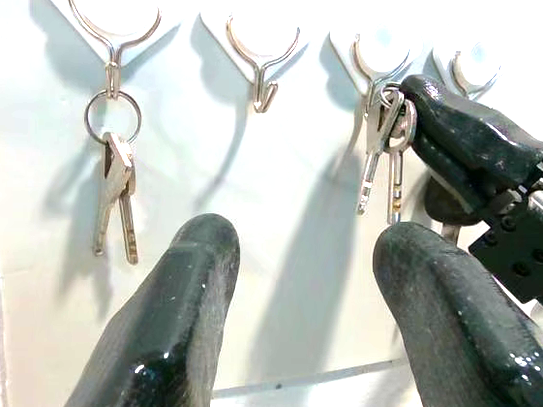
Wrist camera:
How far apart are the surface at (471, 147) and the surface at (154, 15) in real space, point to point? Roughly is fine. about 14 centimeters
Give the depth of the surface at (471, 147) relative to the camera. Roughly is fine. about 16 centimeters
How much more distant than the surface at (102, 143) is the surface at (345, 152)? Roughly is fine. about 5 centimeters
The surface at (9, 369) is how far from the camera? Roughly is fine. about 19 centimeters
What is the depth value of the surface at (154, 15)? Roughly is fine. about 16 centimeters
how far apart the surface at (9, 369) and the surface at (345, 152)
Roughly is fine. about 19 centimeters
